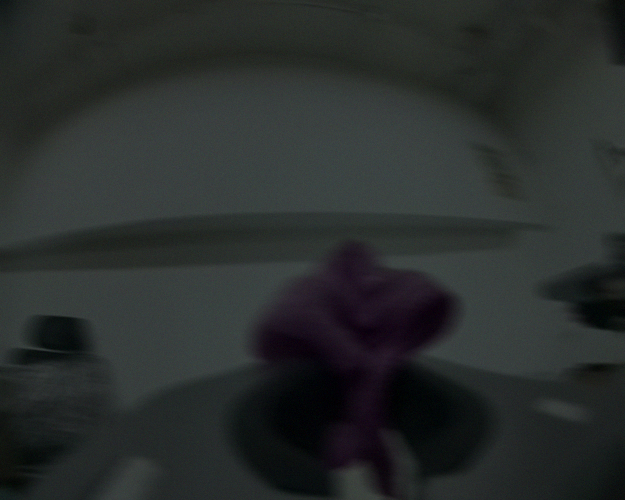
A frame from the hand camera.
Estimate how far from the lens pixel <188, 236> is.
0.71 meters
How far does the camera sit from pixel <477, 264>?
0.76 meters
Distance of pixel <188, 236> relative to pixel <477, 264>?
1.33 meters
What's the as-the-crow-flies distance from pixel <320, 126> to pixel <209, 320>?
0.87 meters
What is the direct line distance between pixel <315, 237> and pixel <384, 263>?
0.29 meters
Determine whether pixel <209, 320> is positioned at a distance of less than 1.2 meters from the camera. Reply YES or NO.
YES
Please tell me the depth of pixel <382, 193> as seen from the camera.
0.67 meters
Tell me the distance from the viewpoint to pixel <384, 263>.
0.73 meters
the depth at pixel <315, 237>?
0.74 meters
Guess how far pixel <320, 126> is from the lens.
0.76 meters
